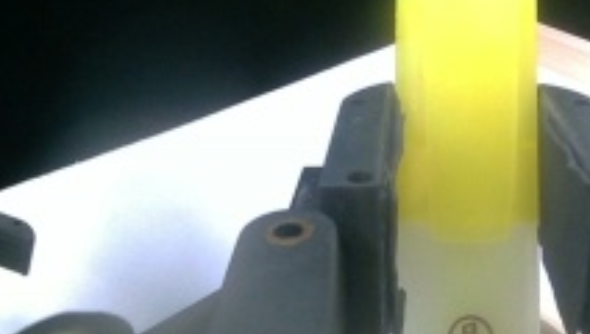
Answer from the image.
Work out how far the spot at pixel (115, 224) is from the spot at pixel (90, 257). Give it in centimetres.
about 2.9 cm
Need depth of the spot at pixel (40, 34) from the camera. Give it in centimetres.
about 80.4 cm
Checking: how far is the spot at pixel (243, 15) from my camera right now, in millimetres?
about 899 mm
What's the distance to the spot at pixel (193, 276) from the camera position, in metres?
about 0.353 m
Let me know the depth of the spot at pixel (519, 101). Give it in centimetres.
about 9.5 cm
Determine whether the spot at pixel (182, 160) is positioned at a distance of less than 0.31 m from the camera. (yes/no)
no
